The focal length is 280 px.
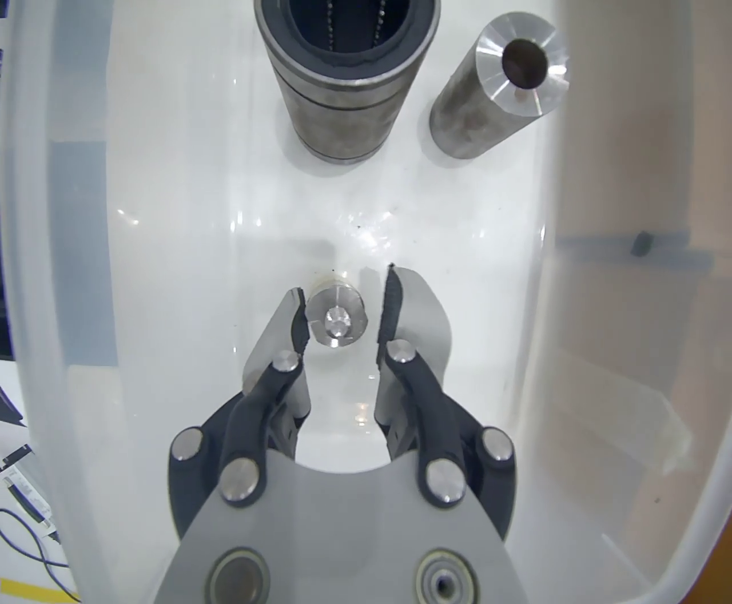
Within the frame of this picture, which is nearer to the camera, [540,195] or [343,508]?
[343,508]

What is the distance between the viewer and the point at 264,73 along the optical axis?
13.2cm

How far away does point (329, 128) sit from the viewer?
0.096 metres

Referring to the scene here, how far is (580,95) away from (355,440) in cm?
22.4

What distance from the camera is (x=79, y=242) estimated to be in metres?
0.140

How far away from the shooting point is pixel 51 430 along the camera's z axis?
157 millimetres

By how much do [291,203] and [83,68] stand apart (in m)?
0.126

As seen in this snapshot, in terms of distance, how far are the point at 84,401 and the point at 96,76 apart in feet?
0.589

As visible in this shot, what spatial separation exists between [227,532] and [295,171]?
14.2cm

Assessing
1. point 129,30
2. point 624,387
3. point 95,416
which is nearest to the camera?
point 624,387

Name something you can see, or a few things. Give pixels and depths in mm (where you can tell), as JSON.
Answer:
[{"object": "small silver pin", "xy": [336, 323]}, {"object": "dark linear bearing", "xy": [343, 85], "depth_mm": 71}, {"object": "steel sleeve", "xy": [493, 102], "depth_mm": 91}]

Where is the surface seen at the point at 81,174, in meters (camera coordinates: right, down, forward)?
(-0.140, -0.062, 0.134)

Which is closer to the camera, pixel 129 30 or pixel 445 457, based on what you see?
pixel 445 457

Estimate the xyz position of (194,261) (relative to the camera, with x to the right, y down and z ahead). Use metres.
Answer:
(-0.084, -0.017, 0.145)

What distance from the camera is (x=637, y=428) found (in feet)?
0.307

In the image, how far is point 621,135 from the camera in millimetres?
103

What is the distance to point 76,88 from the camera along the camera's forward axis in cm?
12.7

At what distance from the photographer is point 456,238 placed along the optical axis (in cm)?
15.1
